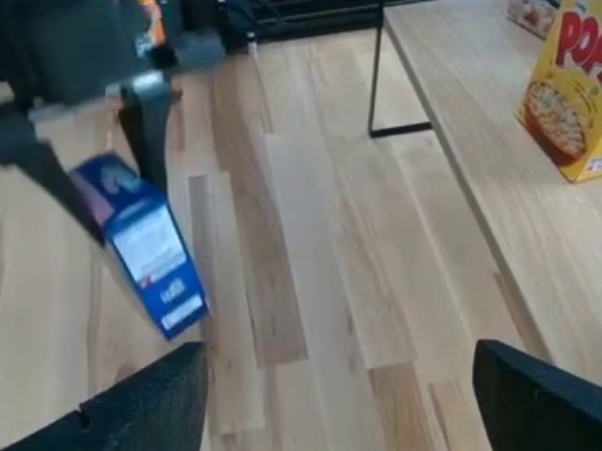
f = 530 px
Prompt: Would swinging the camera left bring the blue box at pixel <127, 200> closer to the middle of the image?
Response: yes

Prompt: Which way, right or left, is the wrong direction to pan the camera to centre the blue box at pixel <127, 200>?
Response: right

